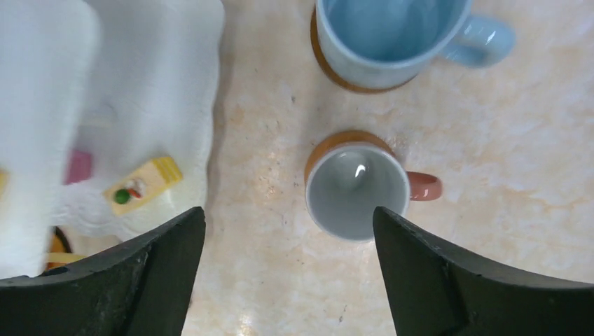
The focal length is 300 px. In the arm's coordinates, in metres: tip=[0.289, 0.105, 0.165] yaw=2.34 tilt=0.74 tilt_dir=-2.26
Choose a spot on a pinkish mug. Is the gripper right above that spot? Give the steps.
Pinkish mug: pixel (357, 192)
Going straight down, the gripper lands at: (307, 171)
Offset right in the picture ≈ 0.048 m
Offset up in the picture ≈ -0.020 m
Picture right, in the arm's axes = (cos(yaw), sin(yaw)) = (cos(2.34), sin(2.34)) = (-0.696, 0.718)
Picture up, in the arm's axes = (-sin(yaw), cos(yaw)) = (-0.718, -0.696)
Move = offset right * picture right + offset up * picture up = 0.048 * (-0.696, 0.718) + (-0.020) * (-0.718, -0.696) = (-0.019, 0.048) m
Target = tip + move = (0.289, 0.105) + (-0.019, 0.048) = (0.270, 0.153) m
Length of the move = sqrt((-0.019)^2 + 0.048^2) = 0.052 m
Lined up (within 0.02 m)? 0.052 >= 0.02, so no
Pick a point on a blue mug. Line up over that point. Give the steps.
Blue mug: pixel (391, 34)
Going straight down, the gripper lands at: (307, 171)
Offset right in the picture ≈ 0.074 m
Offset up in the picture ≈ 0.124 m
Picture right, in the arm's axes = (cos(yaw), sin(yaw)) = (cos(2.34), sin(2.34)) = (-0.696, 0.718)
Picture up, in the arm's axes = (-sin(yaw), cos(yaw)) = (-0.718, -0.696)
Move = offset right * picture right + offset up * picture up = 0.074 * (-0.696, 0.718) + 0.124 * (-0.718, -0.696) = (-0.141, -0.033) m
Target = tip + move = (0.289, 0.105) + (-0.141, -0.033) = (0.148, 0.072) m
Length of the move = sqrt((-0.141)^2 + (-0.033)^2) = 0.145 m
Lined up before moving (within 0.02 m)? 0.145 >= 0.02, so no
